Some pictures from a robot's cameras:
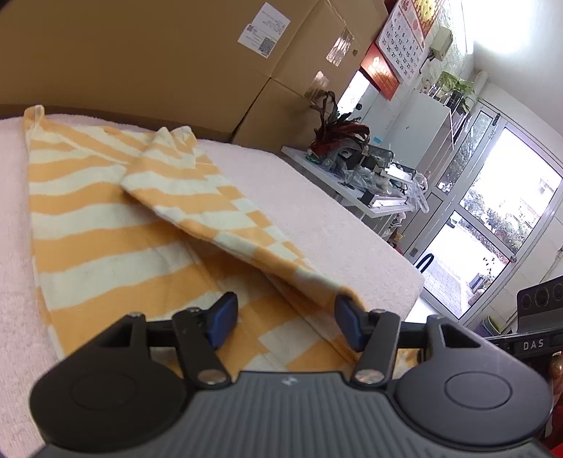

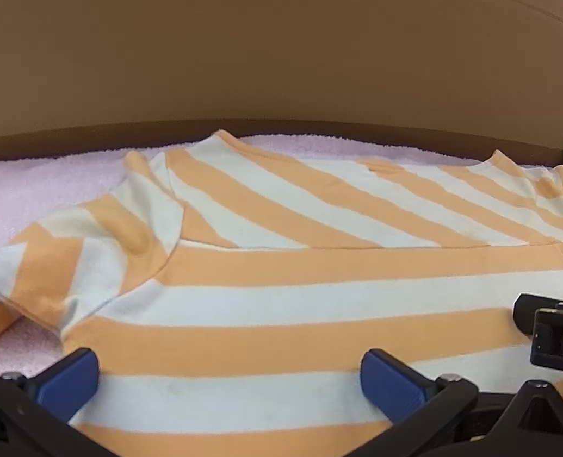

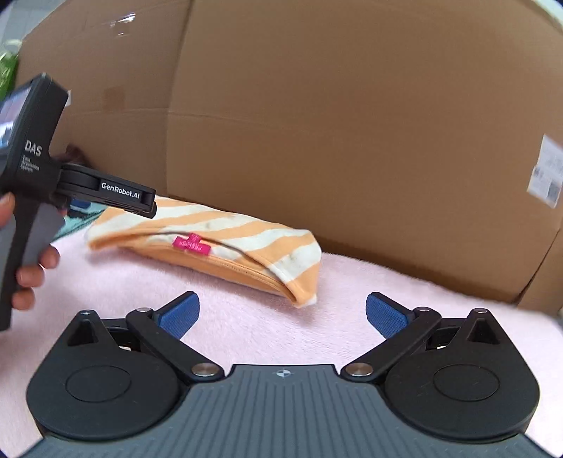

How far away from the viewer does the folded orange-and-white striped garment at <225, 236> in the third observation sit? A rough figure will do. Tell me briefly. I'd say 29 cm.
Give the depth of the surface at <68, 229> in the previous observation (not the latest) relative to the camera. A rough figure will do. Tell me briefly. That's 21 cm.
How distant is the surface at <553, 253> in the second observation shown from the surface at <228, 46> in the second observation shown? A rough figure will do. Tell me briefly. That's roughly 26 cm.
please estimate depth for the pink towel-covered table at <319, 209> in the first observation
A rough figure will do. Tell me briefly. Around 41 cm.
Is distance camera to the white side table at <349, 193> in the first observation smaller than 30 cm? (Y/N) N
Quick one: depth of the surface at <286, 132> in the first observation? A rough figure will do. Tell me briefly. I'd say 64 cm.
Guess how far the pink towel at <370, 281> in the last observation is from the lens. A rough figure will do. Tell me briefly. Depth: 32 cm.
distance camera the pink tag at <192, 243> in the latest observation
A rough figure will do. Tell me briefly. 27 cm or so.
